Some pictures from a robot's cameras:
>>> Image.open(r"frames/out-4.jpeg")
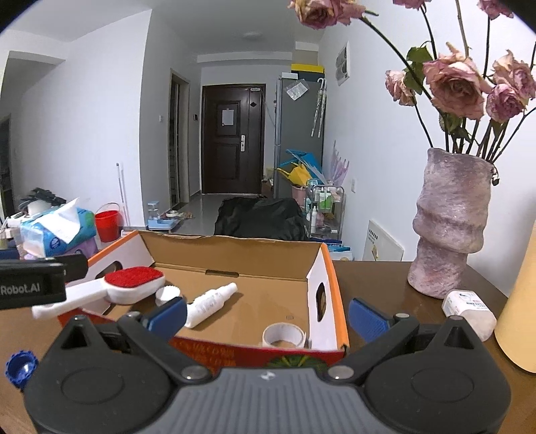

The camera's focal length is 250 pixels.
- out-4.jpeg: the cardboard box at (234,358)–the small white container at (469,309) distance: 30 cm
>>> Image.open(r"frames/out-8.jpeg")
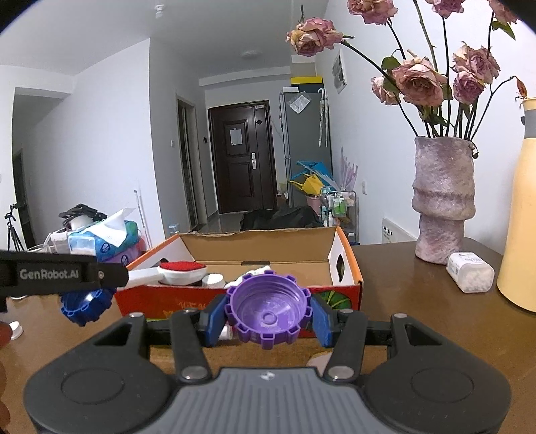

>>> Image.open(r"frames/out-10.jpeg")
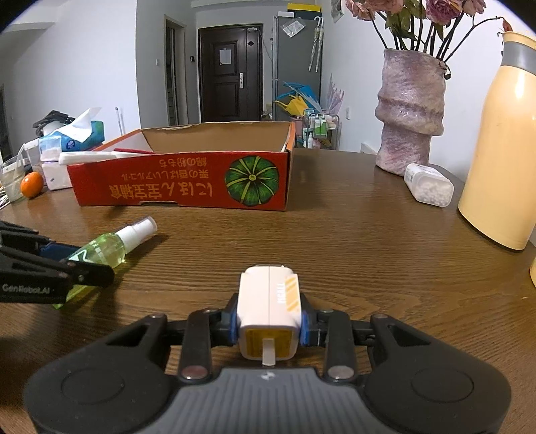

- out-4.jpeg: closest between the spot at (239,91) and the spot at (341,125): The spot at (341,125)
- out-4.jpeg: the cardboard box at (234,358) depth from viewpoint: 19 cm
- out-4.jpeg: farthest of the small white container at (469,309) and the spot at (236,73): The spot at (236,73)
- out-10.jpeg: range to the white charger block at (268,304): 11 cm
